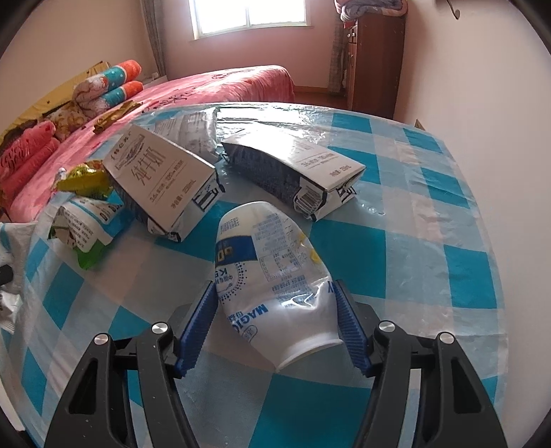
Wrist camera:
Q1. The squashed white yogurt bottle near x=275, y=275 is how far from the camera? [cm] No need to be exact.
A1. 11 centimeters

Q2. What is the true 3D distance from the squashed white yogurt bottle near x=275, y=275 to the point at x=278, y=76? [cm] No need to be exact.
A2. 149 centimeters

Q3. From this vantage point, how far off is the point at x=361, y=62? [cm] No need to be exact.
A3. 104 centimeters

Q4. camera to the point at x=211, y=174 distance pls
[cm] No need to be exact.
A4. 14 centimeters

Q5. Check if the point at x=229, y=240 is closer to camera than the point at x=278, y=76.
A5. Yes

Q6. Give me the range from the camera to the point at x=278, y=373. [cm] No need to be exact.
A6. 10 centimeters

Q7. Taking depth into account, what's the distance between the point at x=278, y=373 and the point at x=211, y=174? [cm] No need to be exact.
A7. 13 centimeters

